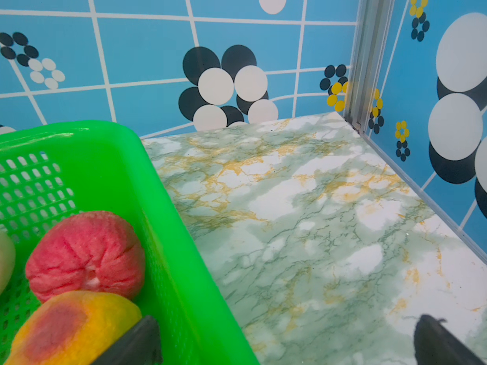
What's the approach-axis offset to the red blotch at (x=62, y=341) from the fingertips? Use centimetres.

2.2

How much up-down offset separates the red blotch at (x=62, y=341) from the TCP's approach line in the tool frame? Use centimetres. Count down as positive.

+4.0

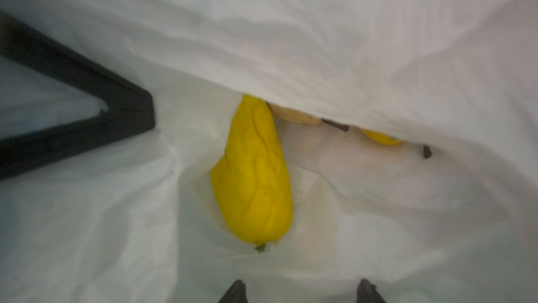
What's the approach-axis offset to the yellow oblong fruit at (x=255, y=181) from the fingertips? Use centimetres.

4.7

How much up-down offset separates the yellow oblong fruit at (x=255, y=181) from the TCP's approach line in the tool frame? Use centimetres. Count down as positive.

-3.0

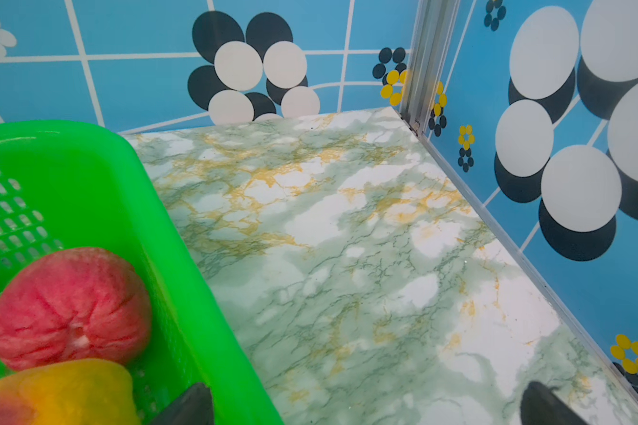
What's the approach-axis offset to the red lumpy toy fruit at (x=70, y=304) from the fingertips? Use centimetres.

7.0

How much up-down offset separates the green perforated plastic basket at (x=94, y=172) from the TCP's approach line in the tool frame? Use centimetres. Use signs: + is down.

-1.7

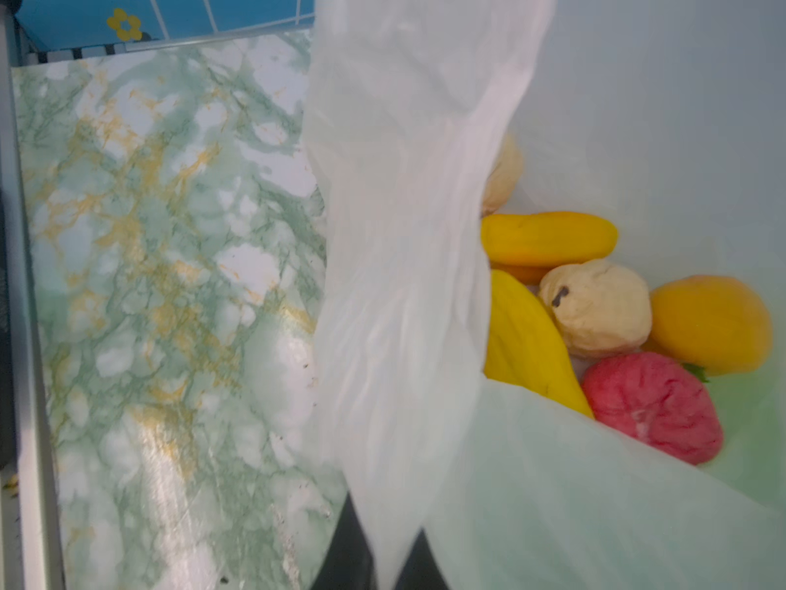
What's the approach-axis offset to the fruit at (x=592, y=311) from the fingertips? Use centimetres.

12.6

